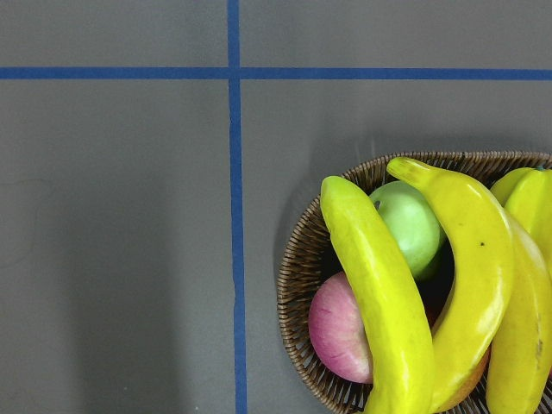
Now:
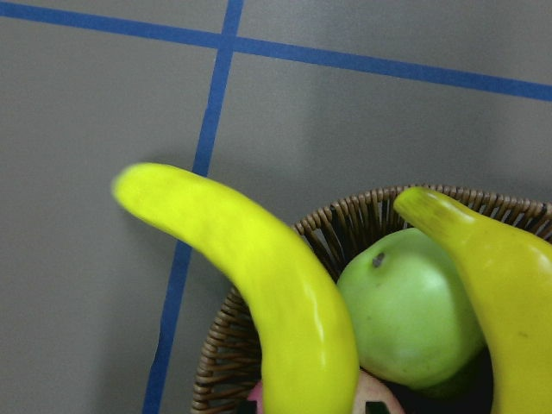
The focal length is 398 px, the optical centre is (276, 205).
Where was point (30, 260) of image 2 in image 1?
[126, 259]
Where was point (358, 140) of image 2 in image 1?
[339, 127]
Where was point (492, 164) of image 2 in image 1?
[427, 127]
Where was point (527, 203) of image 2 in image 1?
[453, 153]
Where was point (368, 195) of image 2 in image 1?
[361, 166]
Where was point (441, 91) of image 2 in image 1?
[387, 84]
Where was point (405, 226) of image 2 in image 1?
[384, 180]
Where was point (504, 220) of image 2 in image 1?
[441, 166]
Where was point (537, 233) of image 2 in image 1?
[461, 170]
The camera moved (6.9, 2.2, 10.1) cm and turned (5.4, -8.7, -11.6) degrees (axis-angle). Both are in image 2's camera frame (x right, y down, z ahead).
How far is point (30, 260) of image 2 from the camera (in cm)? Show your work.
Same point in image 1: (126, 259)
Lens distortion: small
With the camera's turn undone = (126, 259) rotated by (-5.4, 8.7, 11.6) degrees = (179, 270)
Disparity in x = 179 - 30 = 149 px
Pixels from centre = 179 - 276 = -97 px
Depth = (focal length * move right - pixels from centre * move ahead) / disparity = (398 * 6.9 - (-97) * 10.1) / 149 = (2746.2 - (-979.7)) / 149 = 3725.9 / 149 = 25.0 cm
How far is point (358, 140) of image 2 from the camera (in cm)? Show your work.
Same point in image 1: (339, 127)
Lens distortion: small
With the camera's turn undone = (339, 127) rotated by (-5.4, 8.7, 11.6) degrees = (413, 184)
Disparity in x = 413 - 358 = 55 px
Pixels from centre = 413 - 276 = 137 px
Depth = (focal length * move right - pixels from centre * move ahead) / disparity = (398 * 6.9 - 137 * 10.1) / 55 = (2746.2 - 1383.7) / 55 = 1362.5 / 55 = 24.8 cm
